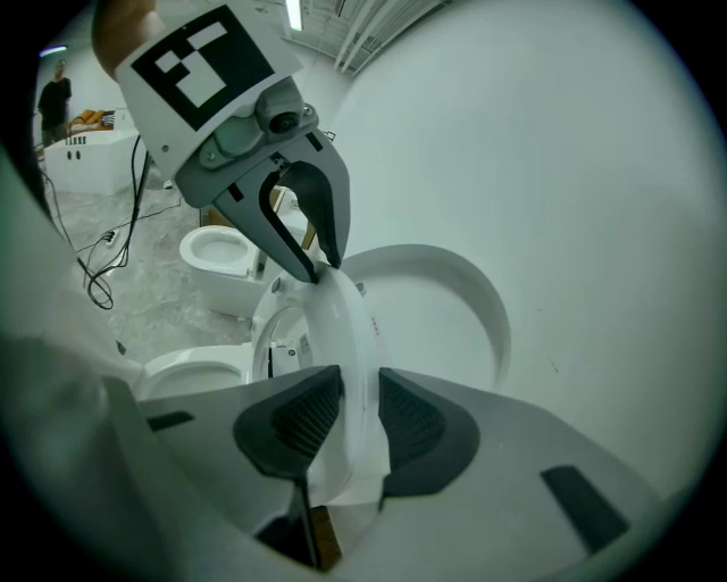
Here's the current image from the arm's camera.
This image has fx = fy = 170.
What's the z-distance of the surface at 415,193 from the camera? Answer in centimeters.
I'd estimate 38.8 centimeters.
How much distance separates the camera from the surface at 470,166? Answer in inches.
It's roughly 10.2 inches from the lens.
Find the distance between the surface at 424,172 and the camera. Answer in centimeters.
I'd estimate 36.9 centimeters.
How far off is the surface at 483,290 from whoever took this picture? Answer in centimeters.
The camera is 18.0 centimeters from the surface at 483,290.
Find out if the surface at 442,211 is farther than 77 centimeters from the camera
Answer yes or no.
No.
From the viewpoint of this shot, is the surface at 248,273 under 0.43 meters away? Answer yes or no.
No.
